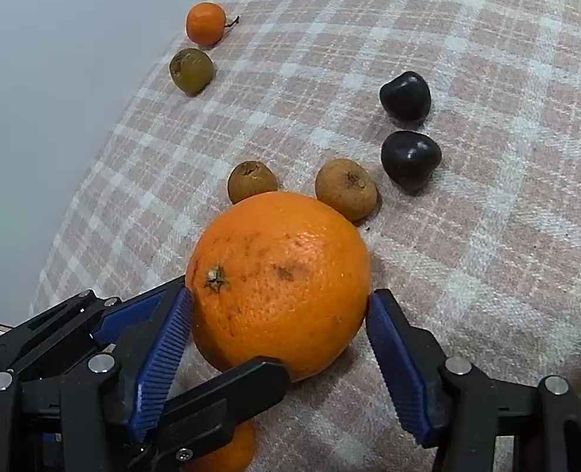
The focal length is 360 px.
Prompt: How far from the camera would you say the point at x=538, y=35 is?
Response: 0.138 m

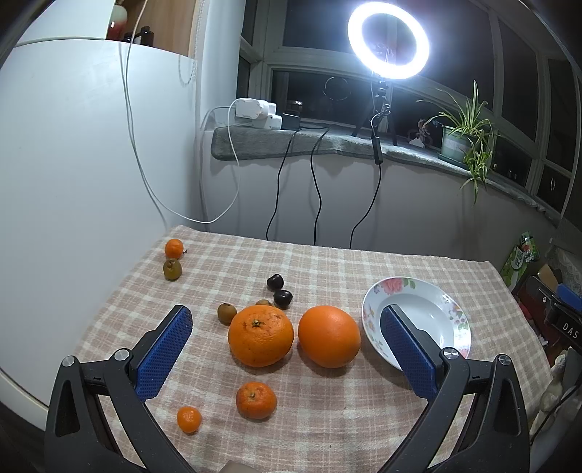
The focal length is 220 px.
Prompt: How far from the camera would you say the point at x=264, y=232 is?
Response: 0.655 m

